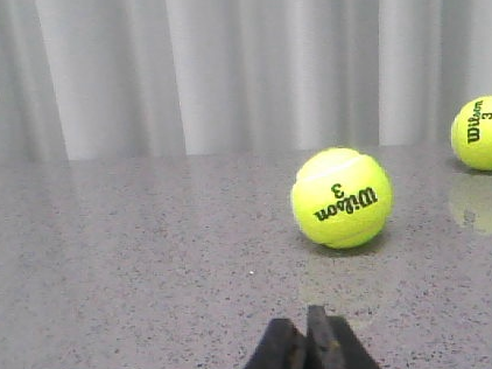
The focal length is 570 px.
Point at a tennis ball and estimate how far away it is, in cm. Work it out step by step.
Location: (341, 195)
Edge pixels: (295, 182), (388, 215)
Apparent size = √((388 - 295)² + (215 - 182)²) = 99 px
Real size ≈ 6.5 cm
Depth = focal length · real size / apparent size = 570 · 6.5 / 99 = 37.4 cm
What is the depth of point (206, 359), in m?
0.28
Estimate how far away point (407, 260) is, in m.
0.37
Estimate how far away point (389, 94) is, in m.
0.63
